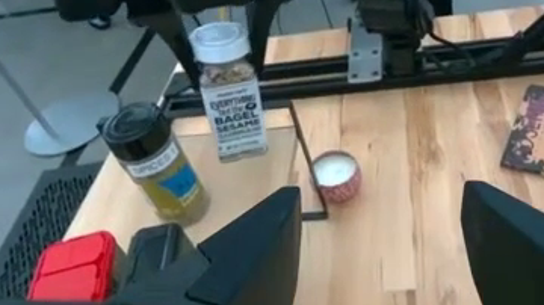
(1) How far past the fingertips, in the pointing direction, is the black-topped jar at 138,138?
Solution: 22.4cm.
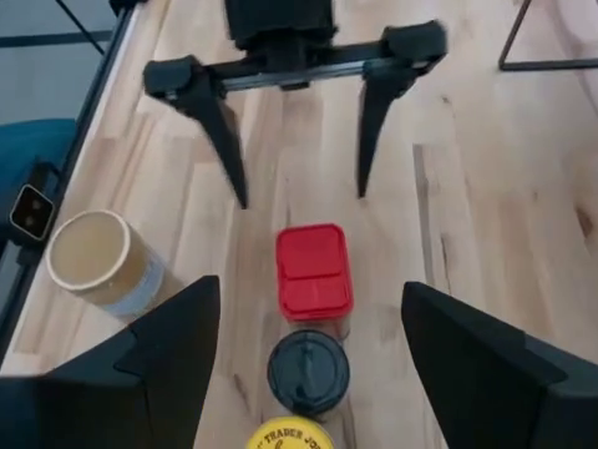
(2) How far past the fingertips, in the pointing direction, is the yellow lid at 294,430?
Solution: 5.6cm.
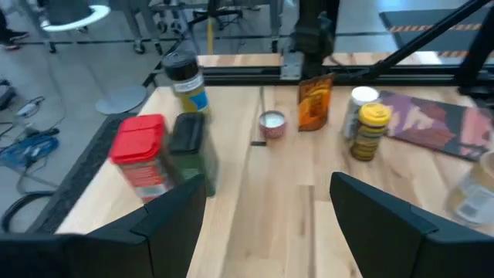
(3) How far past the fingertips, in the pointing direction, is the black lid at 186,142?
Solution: 12.9cm.
